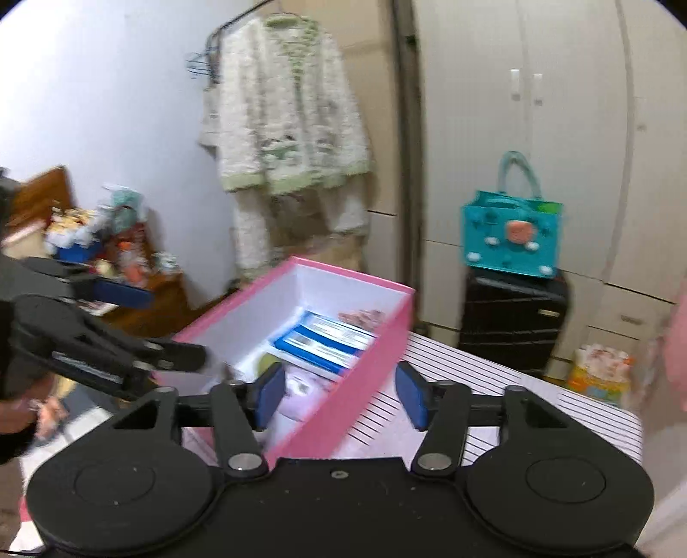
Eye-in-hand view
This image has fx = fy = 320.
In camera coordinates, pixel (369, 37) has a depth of 37.0in.
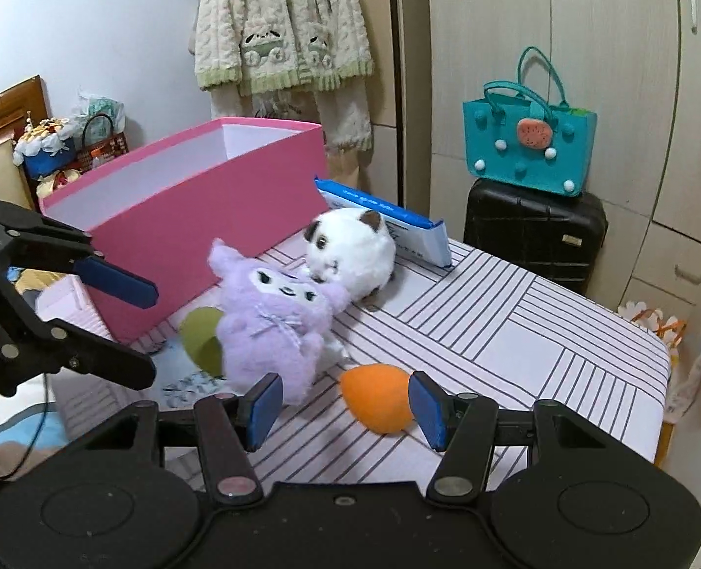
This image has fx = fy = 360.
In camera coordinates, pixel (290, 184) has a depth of 14.7in.
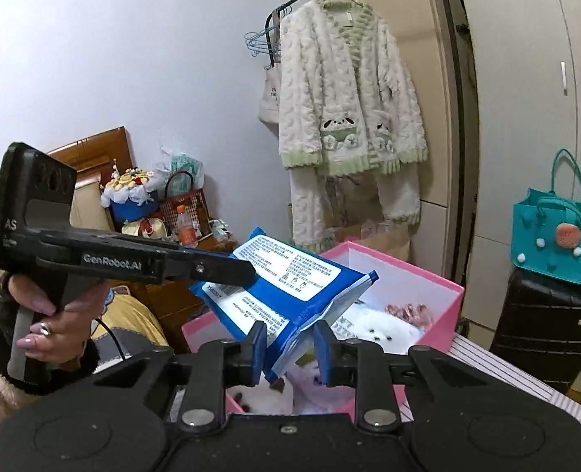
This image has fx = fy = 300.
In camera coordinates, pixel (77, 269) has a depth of 5.6in.
